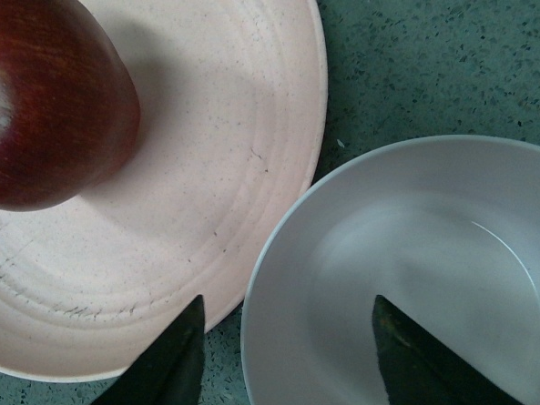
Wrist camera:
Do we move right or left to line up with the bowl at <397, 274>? Right.
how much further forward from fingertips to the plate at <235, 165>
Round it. 7 cm.
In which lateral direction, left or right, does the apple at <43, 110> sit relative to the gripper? Left, as far as I can tell.
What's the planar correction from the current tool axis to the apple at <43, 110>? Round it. It's 7 cm to the left and 4 cm up.
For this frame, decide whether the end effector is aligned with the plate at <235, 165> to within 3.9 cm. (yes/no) yes
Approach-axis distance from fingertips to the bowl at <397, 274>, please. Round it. Approximately 4 cm.
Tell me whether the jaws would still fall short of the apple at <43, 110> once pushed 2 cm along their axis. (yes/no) yes
